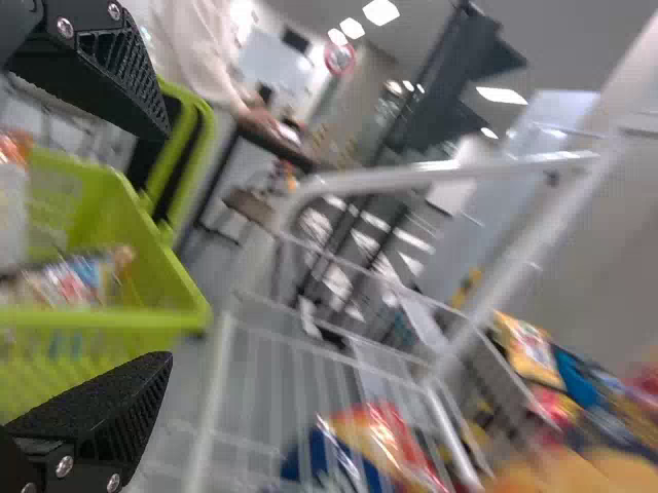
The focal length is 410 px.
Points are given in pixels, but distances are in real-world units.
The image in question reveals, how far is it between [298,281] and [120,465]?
8.880 ft

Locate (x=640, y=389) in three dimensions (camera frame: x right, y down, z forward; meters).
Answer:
(0.199, 0.095, 0.261)

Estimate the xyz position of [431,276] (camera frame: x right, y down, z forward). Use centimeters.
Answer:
(62.9, 21.2, 261.3)

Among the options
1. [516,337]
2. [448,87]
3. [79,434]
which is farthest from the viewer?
[448,87]

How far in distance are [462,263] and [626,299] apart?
897 mm

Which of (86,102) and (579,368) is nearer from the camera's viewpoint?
(86,102)

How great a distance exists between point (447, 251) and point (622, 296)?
3.556 ft

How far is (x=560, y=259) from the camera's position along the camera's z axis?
1.66 metres

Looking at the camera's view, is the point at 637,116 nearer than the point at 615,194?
Yes

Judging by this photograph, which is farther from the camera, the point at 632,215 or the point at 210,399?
the point at 632,215

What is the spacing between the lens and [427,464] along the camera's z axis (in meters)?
0.37

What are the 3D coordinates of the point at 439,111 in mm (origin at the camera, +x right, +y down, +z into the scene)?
(515, -648, 1967)

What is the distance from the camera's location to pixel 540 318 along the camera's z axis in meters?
1.67

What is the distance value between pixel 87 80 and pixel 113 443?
0.10 meters

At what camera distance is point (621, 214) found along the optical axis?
5.047ft

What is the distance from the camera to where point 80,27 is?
102 millimetres

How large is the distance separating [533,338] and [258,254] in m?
1.24

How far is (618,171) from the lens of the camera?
1574mm

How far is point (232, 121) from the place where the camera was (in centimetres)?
145.5

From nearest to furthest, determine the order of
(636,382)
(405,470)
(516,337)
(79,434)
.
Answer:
(79,434) → (636,382) → (405,470) → (516,337)

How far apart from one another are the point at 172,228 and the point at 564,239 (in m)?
1.70

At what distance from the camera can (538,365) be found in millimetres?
1254

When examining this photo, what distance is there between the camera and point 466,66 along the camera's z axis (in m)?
1.90
